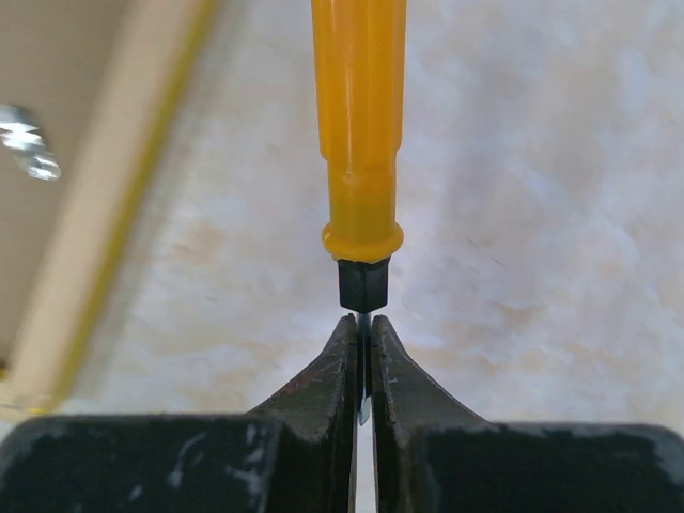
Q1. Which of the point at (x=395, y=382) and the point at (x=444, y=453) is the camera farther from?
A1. The point at (x=395, y=382)

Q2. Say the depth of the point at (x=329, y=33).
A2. 83 millimetres

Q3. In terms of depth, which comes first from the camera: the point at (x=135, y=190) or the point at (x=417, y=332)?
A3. The point at (x=135, y=190)

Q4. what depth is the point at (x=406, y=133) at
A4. 180 millimetres

